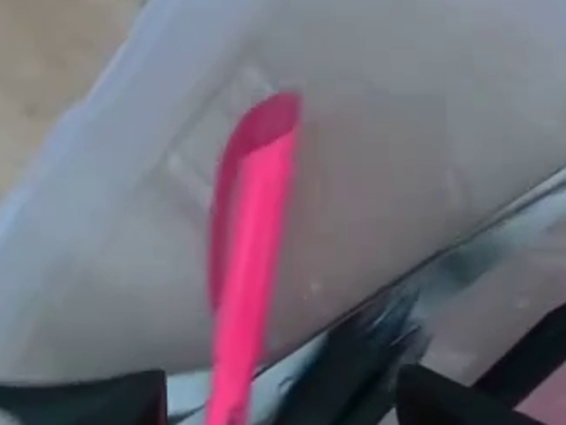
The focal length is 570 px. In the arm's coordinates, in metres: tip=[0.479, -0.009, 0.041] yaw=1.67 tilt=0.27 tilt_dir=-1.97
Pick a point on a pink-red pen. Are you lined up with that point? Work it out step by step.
Pink-red pen: pixel (246, 265)
Going straight down, the gripper lands at: (295, 345)
Gap right in the picture ~ -0.010 m
Gap up in the picture ~ 0.020 m
Picture right, in the arm's axes = (cos(yaw), sin(yaw)) = (cos(1.67), sin(1.67)) = (-0.099, 0.995)
Picture up, in the arm's axes = (-sin(yaw), cos(yaw)) = (-0.995, -0.099)
Move = gap right * picture right + gap up * picture up = -0.010 * (-0.099, 0.995) + 0.020 * (-0.995, -0.099) = (-0.019, -0.012) m
Goal = tip + move = (0.479, -0.009) + (-0.019, -0.012) = (0.460, -0.021) m
Length of the move = sqrt((-0.019)**2 + (-0.012)**2) = 0.022 m
Lined up (within 0.02 m)? 0.022 >= 0.02, so no
